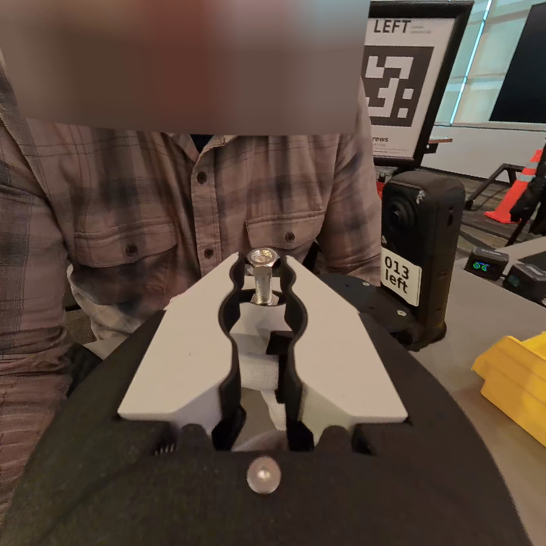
The camera's distance to the point at (337, 512) comes out to 4.4 centimetres.
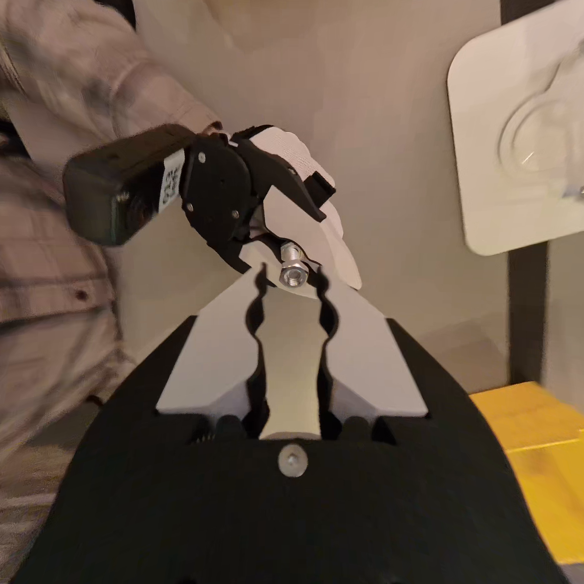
The camera's distance to the point at (326, 31) comes out to 26.1 centimetres.
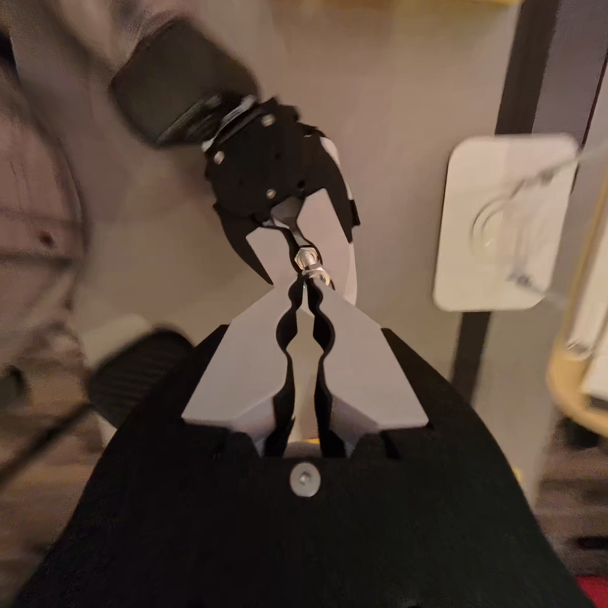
The camera's distance to the point at (408, 303) comes out to 37.9 centimetres.
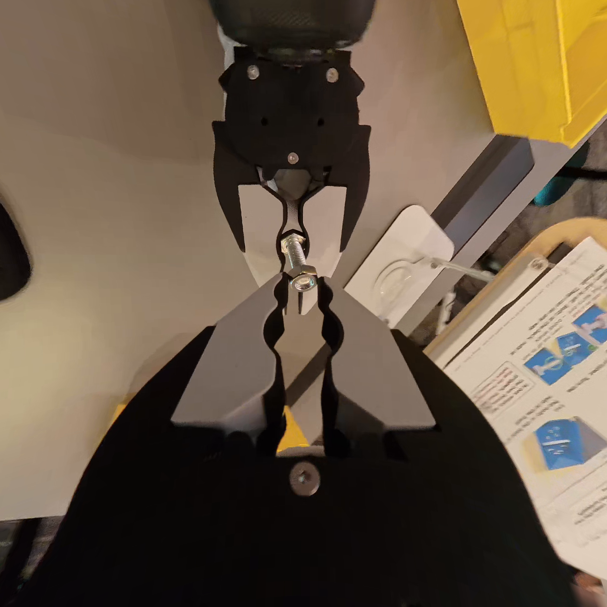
The camera's distance to the point at (402, 124) comes out to 31.5 centimetres.
